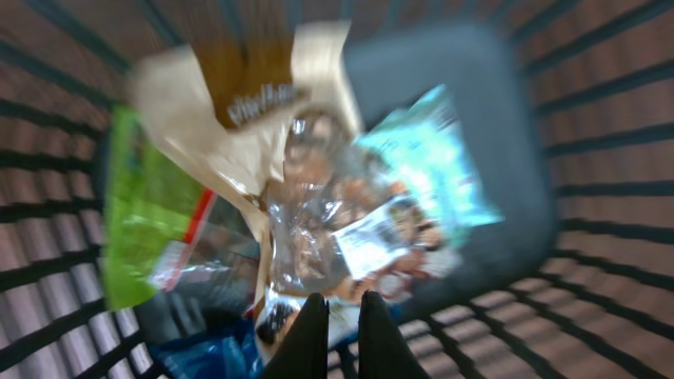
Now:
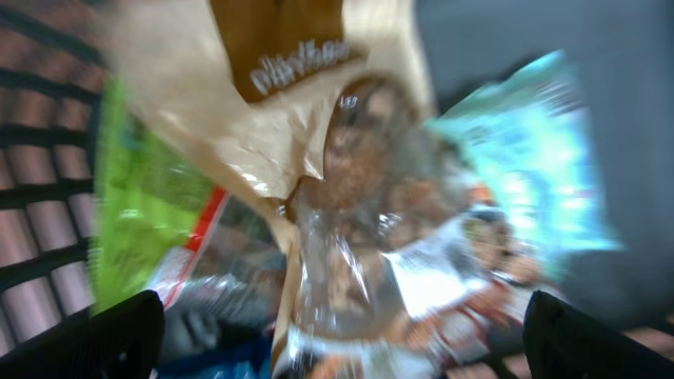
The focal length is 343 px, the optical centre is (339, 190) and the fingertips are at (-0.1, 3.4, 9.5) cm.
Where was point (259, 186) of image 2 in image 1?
[239, 186]
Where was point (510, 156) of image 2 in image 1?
[415, 160]
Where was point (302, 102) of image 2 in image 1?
[266, 128]
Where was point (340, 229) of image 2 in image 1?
[299, 216]
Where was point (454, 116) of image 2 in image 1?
[375, 134]
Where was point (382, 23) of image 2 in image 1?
[320, 69]
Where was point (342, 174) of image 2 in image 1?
[298, 177]
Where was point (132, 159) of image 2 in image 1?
[133, 178]
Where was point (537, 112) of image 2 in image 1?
[430, 128]
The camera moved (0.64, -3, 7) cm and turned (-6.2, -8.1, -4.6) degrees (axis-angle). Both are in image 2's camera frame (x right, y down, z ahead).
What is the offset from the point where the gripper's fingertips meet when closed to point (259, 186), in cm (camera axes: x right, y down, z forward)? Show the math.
In image 1: (239, 186)
Lens distortion: small
With the camera's turn undone = (239, 186) rotated by (6.2, 8.1, 4.6) degrees = (291, 143)
Disparity in y = 143 - 186 = -43 px
Pixels from centre = 143 - 190 = -47 px
Depth = (focal length * move down - pixels from centre * move ahead) / disparity = (343 * (-3) - (-47) * 7) / (-43) = (-1029 - (-329)) / (-43) = -700 / (-43) = 16.3 cm
Right of the camera = (x - centre x) * depth / focal length = (259 - 339) * 16.3 / 343 = -3.8 cm
Down from the camera = (y - centre y) * depth / focal length = (186 - 190) * 16.3 / 343 = -0.2 cm
Offset = (right, down, depth) - fingertips = (-3.8, -0.2, 16.3) - (-0.1, 3.4, 9.5) = (-3.7, -3.6, 6.8) cm
If I closed now, would that point be between the fingertips? no
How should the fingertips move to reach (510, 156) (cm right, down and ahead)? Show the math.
In image 1: (415, 160)
Lens distortion: small
With the camera's turn undone = (415, 160) rotated by (6.2, 8.1, 4.6) degrees = (473, 129)
Disparity in x = 473 - 510 = -37 px
Pixels from centre = 473 - 339 = 134 px
Depth = (focal length * move right - pixels from centre * move ahead) / disparity = (343 * 0.64 - 134 * 7) / (-37) = (219.52 - 938) / (-37) = -718.48 / (-37) = 19.4 cm
Right of the camera = (x - centre x) * depth / focal length = (510 - 339) * 19.4 / 343 = 9.7 cm
Down from the camera = (y - centre y) * depth / focal length = (156 - 190) * 19.4 / 343 = -1.9 cm
Offset = (right, down, depth) - fingertips = (9.7, -1.9, 19.4) - (-0.1, 3.4, 9.5) = (9.8, -5.3, 9.9) cm
If I closed now, would that point be between the fingertips? no
